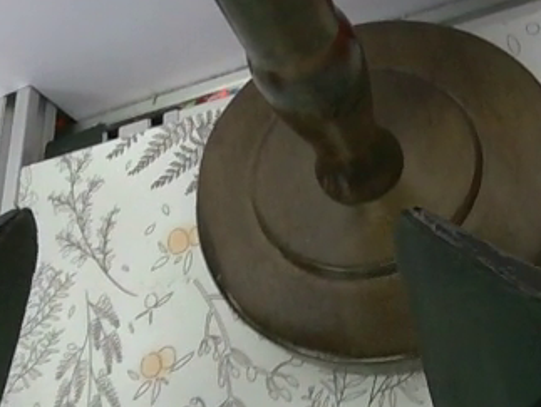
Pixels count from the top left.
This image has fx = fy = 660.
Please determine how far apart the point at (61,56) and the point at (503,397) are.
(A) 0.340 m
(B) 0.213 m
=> A
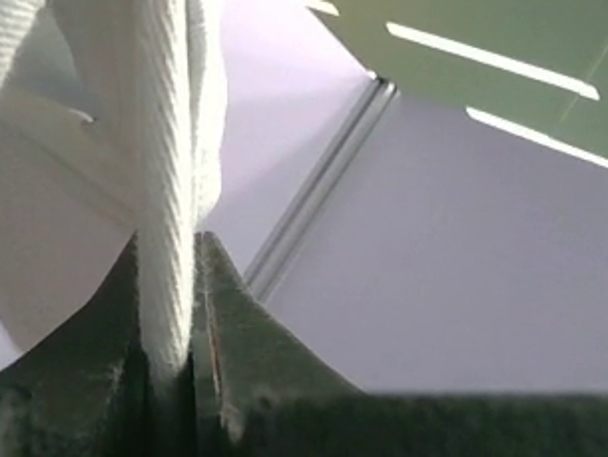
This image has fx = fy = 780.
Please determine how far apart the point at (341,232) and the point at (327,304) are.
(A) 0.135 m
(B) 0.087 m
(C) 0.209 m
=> B
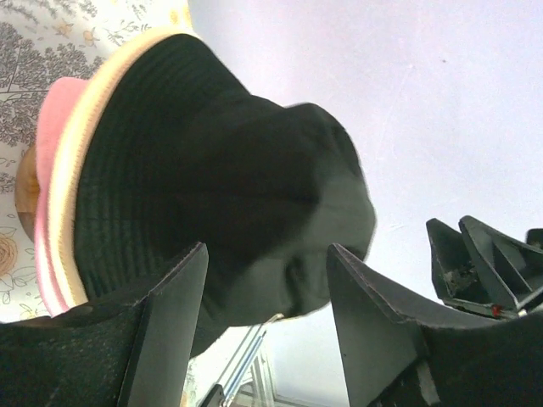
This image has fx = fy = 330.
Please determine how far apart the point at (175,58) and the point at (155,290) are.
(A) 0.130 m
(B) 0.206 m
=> B
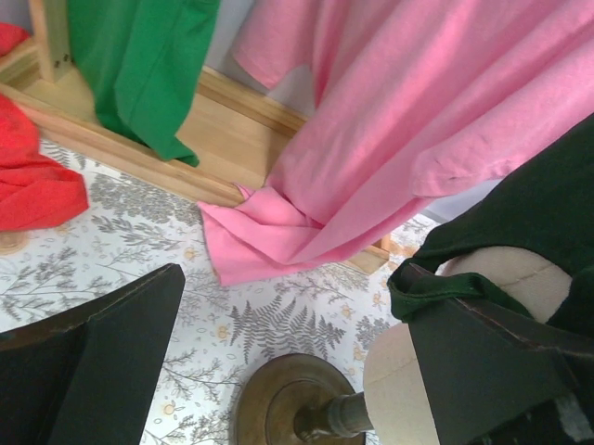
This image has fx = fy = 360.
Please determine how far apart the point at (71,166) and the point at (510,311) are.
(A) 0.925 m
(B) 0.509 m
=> B
